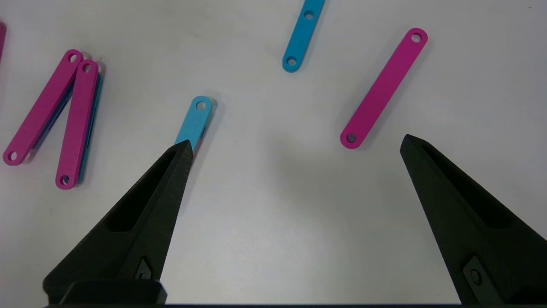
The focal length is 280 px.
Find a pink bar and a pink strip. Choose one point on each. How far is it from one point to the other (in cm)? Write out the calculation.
Pink bar: at (27, 135), depth ≈ 27.0 cm
Pink strip: at (374, 102), depth ≈ 24.8 cm
Difference in the image plane ≈ 33.3 cm
Depth difference = 27.0 - 24.8 = 2.2 cm
Distance = sqrt(difference in the image plane^2 + depth difference^2) = sqrt(33.3^2 + 2.2^2) = 33.4 cm
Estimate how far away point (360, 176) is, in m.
0.25
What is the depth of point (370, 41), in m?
0.27
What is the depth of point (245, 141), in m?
0.27
